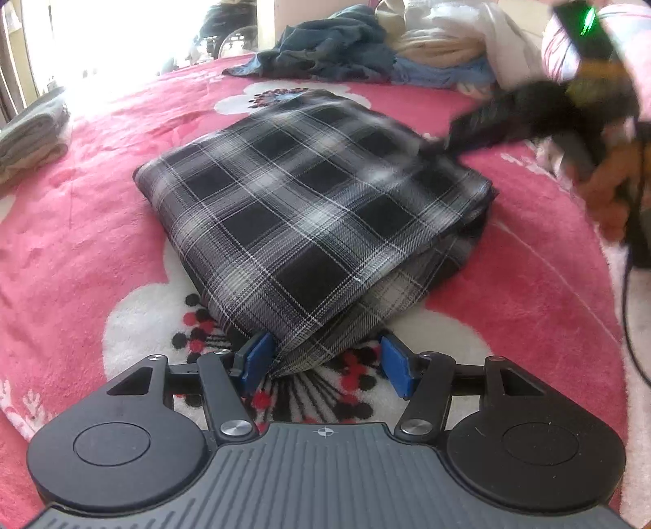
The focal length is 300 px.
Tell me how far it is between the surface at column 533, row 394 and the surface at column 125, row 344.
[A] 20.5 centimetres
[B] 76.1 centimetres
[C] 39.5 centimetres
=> A
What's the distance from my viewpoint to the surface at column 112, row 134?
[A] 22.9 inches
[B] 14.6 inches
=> B
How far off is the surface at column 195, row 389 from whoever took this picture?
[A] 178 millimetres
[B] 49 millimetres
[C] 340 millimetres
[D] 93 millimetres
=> D
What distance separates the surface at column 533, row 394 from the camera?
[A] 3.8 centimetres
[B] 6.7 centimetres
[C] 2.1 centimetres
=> B
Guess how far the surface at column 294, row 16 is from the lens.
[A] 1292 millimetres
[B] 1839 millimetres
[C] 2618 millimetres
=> A
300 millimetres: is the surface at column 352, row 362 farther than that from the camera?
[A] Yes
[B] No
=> B
